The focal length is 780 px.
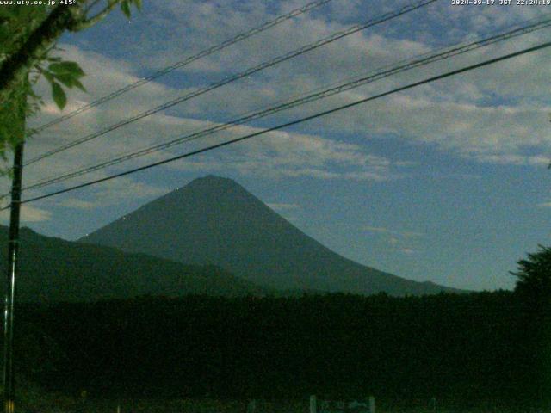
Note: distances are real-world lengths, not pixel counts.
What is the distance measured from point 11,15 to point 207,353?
2287cm

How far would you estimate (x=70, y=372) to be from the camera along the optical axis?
2806cm

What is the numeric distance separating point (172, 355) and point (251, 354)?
3.05 metres

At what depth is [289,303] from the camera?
2511cm

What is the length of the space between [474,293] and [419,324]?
1.87 metres

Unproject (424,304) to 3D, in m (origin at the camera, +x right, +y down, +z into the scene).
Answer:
(4.46, 2.92, 23.41)

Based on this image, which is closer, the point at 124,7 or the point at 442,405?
the point at 124,7

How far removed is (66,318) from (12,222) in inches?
461

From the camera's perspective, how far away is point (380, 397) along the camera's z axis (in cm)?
2286

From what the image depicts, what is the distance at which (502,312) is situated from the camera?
22516mm

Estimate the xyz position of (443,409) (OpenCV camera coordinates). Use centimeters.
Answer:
(429, 519, 1998)

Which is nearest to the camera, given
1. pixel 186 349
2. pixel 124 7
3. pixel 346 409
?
pixel 124 7

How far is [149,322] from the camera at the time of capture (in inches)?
1066

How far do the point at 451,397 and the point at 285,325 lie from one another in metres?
5.71

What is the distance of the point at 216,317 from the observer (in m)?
26.1

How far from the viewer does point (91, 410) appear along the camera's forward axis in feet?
69.6

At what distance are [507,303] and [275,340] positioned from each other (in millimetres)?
7270

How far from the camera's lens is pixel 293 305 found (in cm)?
2500

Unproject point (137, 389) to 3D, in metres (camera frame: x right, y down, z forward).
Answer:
(-4.55, 6.02, 25.81)

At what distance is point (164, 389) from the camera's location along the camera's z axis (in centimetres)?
2556

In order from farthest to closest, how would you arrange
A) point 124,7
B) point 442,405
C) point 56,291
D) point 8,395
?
point 56,291, point 442,405, point 8,395, point 124,7

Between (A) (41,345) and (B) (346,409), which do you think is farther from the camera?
(A) (41,345)
